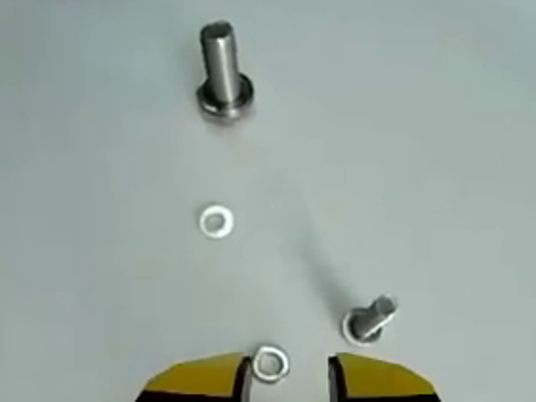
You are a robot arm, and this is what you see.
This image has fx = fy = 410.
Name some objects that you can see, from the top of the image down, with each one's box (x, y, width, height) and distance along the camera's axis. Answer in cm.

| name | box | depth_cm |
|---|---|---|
| silver metal bolt | [196, 21, 58, 101] | 24.1 |
| silver metal bolt | [341, 295, 58, 52] | 17.6 |

